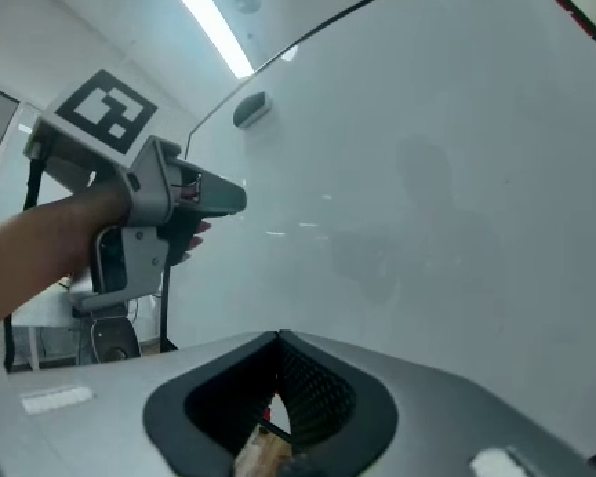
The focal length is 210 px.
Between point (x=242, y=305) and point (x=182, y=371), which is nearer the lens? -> point (x=182, y=371)
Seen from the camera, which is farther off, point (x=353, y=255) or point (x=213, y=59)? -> point (x=213, y=59)
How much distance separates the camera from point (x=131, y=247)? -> 0.114 m
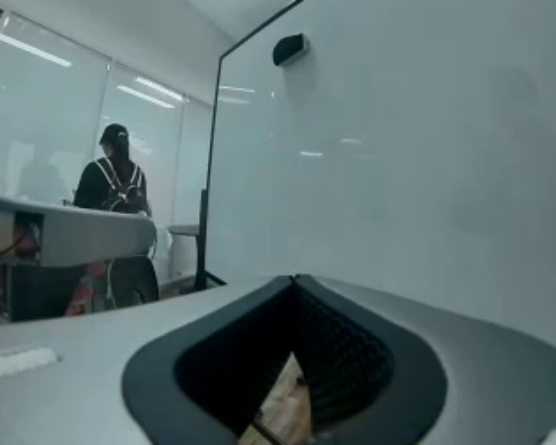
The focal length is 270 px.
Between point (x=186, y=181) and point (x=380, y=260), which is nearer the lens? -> point (x=380, y=260)
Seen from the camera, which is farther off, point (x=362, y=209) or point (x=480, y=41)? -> point (x=362, y=209)
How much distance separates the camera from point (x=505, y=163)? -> 0.301 m
